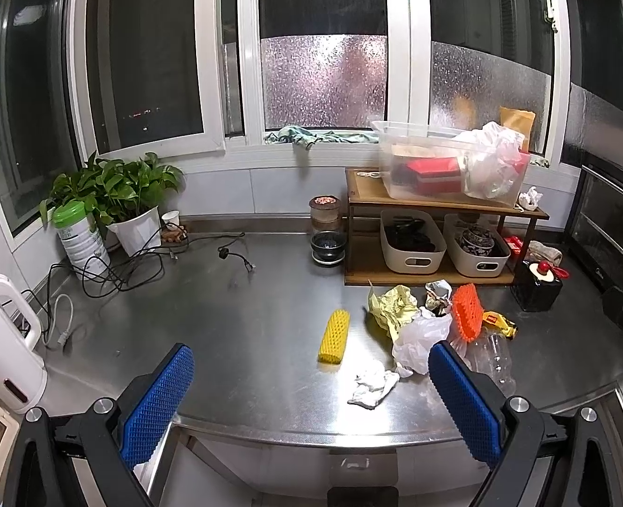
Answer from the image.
the steel counter at pixel column 229, row 318 distance from lens = 53.7 cm
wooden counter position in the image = not in this picture
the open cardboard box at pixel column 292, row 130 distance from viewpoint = open cardboard box not found
farther target (the yellow foam sleeve at pixel column 335, row 335, the point at column 486, row 114) = the point at column 486, row 114
